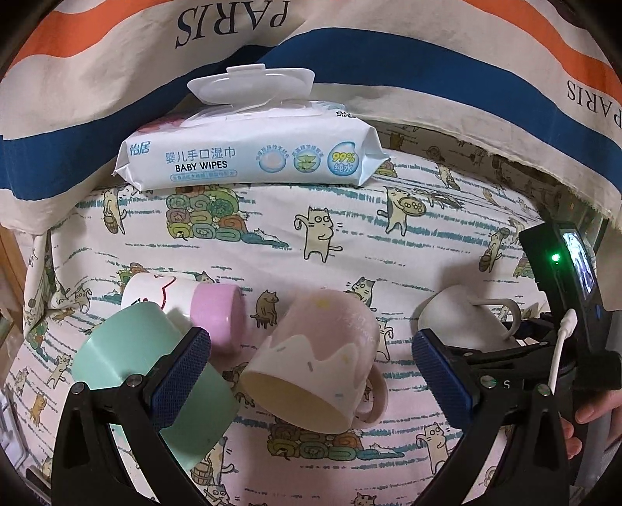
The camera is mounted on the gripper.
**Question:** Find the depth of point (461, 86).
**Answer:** 0.170 meters

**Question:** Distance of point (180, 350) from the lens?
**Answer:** 0.083 meters

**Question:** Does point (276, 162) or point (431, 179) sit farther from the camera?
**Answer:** point (431, 179)

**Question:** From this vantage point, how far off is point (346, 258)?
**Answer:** 0.211 meters

